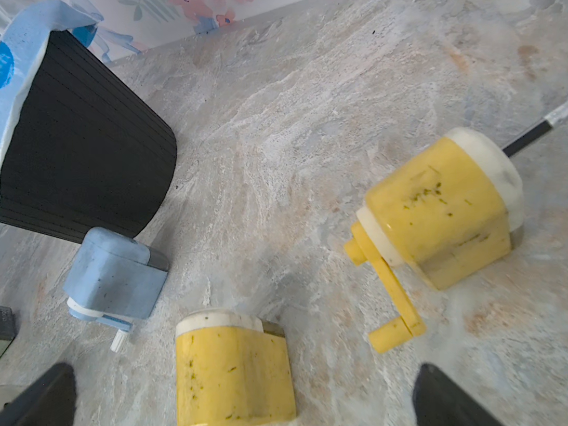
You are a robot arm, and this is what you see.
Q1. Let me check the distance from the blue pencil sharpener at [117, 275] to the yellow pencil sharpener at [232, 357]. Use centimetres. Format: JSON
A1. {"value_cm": 16}

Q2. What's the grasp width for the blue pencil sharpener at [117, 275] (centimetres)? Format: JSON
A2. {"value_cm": 9}

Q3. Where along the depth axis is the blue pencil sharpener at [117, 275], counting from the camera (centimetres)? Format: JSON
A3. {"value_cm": 32}

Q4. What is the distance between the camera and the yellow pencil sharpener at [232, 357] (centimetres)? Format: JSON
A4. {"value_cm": 21}

